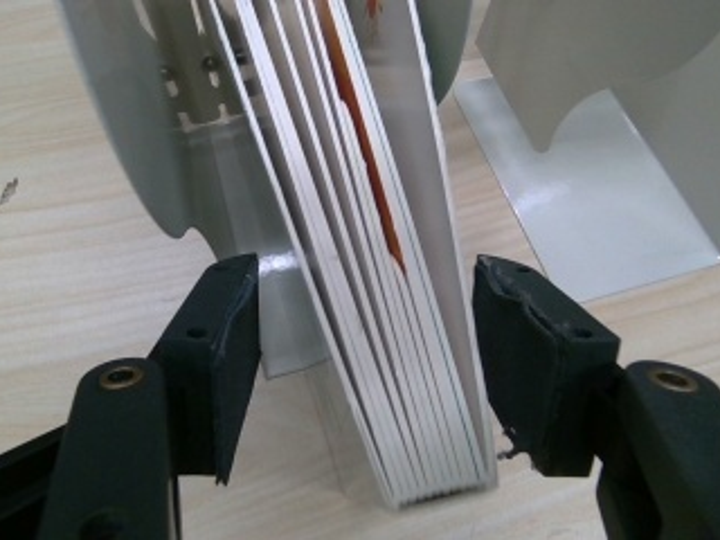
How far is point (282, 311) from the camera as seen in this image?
0.21m

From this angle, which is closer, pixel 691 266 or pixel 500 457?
pixel 500 457

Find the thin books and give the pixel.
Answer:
(379,280)

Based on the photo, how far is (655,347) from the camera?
8.67 inches

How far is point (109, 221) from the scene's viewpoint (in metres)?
0.23

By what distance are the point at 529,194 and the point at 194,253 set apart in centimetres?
16.6

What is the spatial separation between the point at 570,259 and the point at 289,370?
14.0 centimetres

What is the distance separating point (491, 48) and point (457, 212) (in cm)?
8.7

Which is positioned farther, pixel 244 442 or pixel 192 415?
pixel 244 442

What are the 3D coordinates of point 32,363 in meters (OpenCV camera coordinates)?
(-0.138, 0.039, 0.195)

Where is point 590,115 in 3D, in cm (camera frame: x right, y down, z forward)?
(12.5, -8.4, 27.3)

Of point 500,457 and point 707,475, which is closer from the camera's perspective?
point 707,475

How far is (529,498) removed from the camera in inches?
7.49

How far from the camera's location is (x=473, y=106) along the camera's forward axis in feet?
0.89

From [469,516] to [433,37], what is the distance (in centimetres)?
16.5

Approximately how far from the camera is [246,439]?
190 millimetres

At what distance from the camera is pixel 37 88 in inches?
10.04

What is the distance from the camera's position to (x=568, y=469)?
81 millimetres
